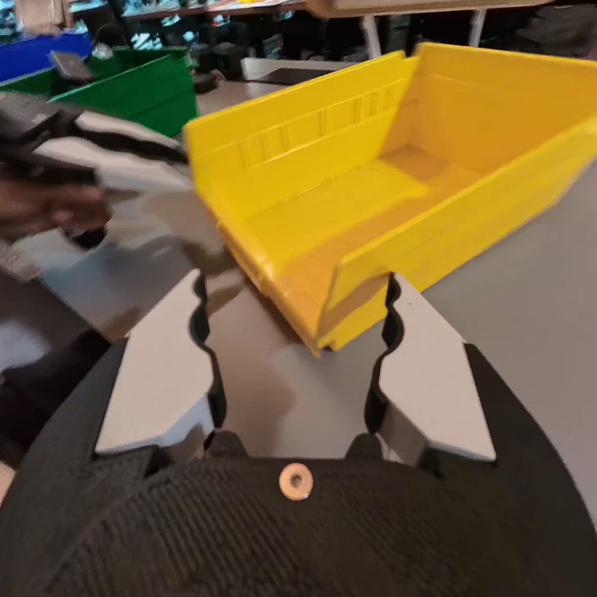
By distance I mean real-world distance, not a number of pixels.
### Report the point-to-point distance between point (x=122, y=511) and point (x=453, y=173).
around 0.374 m

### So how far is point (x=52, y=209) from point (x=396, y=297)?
around 0.289 m

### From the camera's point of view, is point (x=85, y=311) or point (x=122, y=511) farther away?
point (x=85, y=311)

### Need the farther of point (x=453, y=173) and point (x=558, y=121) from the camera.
point (x=453, y=173)

